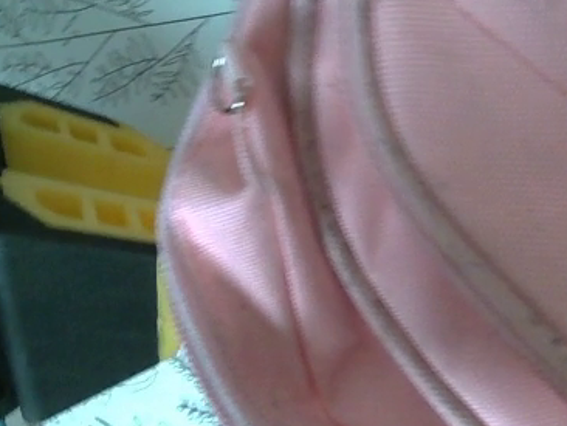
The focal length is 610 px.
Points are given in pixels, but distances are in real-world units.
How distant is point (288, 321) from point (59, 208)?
2.31 inches

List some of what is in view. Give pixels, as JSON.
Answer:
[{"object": "bag", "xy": [556, 182]}]

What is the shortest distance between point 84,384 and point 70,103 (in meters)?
0.12

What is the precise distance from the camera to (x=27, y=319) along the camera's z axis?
0.441 feet

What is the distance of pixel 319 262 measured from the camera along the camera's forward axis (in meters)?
0.12

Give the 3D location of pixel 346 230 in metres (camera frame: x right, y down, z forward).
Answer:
(0.013, 0.004, 0.124)

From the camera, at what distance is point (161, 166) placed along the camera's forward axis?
0.595ft

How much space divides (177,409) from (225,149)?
0.386ft

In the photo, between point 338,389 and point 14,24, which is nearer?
point 338,389

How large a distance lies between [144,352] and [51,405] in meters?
0.03

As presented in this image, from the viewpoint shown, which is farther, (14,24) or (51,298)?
(14,24)

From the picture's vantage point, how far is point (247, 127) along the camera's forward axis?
0.401ft

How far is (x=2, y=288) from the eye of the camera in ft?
0.42

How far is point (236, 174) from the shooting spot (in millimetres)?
123

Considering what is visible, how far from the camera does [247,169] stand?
0.402 ft

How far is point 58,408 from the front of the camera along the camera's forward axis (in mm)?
153

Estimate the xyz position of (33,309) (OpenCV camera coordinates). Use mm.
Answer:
(-53, 21, 134)

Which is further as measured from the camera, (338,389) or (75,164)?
(75,164)
